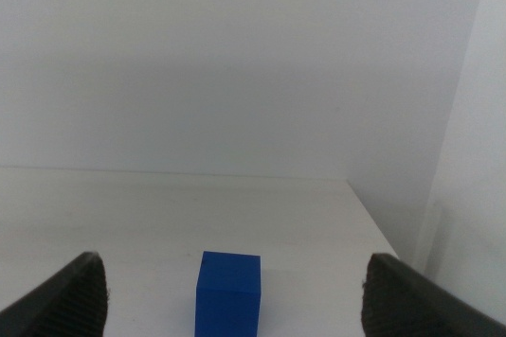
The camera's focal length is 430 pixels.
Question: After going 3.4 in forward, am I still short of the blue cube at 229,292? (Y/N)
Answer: Y

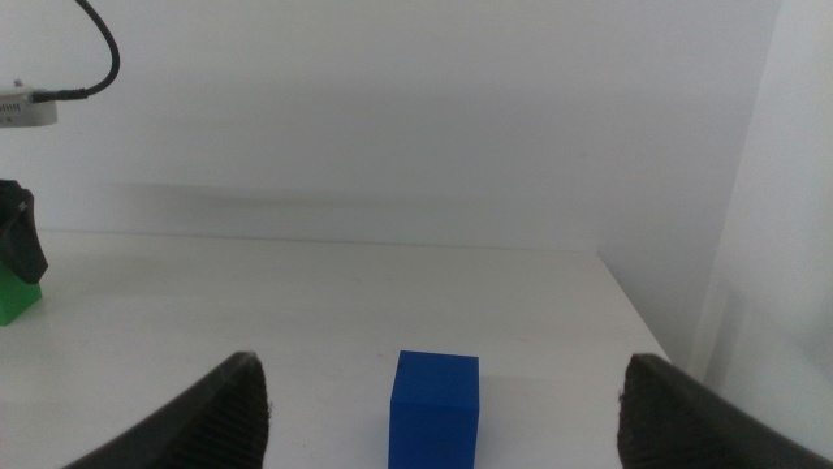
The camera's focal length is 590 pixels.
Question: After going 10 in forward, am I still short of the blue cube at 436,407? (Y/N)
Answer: N

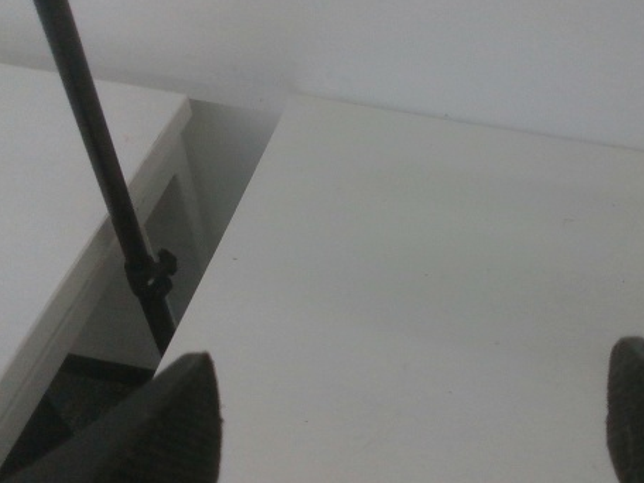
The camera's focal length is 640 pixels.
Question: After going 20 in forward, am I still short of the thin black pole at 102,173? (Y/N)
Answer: N

